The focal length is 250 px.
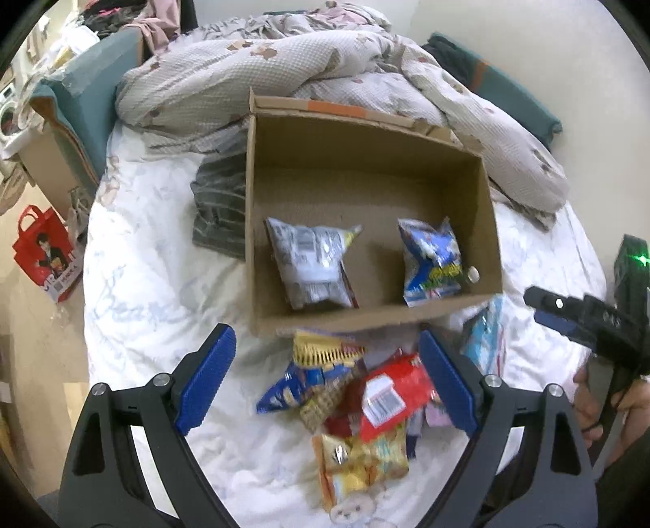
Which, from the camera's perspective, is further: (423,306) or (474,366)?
(423,306)

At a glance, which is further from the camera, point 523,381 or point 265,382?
point 523,381

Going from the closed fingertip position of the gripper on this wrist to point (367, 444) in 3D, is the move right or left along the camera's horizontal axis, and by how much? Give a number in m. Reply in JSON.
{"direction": "right", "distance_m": 0.035}

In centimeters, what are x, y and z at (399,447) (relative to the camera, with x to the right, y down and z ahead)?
(6.8, 17.4, 17.9)

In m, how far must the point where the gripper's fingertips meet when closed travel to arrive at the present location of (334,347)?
0.067

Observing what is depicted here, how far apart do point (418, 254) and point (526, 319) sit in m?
0.248

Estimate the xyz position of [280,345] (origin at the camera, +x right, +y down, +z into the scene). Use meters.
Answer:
(-0.048, 0.087, 0.248)

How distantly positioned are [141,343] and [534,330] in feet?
1.868

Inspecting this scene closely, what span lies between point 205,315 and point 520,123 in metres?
1.276

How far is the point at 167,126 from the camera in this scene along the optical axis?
0.328 meters

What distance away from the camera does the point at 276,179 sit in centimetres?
28.2

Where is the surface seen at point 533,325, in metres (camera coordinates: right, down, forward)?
(0.356, 0.110, 0.311)

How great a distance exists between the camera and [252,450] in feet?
0.618

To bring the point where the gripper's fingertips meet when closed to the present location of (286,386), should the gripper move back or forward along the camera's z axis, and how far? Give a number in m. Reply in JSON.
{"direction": "forward", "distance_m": 0.061}

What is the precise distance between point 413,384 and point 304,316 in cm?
12.0

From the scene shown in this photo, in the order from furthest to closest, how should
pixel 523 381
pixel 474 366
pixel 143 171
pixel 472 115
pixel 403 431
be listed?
pixel 472 115, pixel 143 171, pixel 523 381, pixel 403 431, pixel 474 366

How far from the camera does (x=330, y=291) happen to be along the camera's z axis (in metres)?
0.238

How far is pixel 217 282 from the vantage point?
0.266 metres

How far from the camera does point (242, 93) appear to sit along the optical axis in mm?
322

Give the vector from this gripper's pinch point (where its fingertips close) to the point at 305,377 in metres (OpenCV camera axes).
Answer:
(-0.016, 0.054, 0.045)

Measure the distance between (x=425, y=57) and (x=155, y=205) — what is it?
77.8 centimetres

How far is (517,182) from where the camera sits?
406mm

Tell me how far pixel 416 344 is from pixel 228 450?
24.6 centimetres

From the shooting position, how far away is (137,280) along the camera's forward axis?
241 mm

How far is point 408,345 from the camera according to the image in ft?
0.916

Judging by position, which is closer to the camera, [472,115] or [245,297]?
[245,297]

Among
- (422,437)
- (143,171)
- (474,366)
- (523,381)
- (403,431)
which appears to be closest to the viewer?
(474,366)
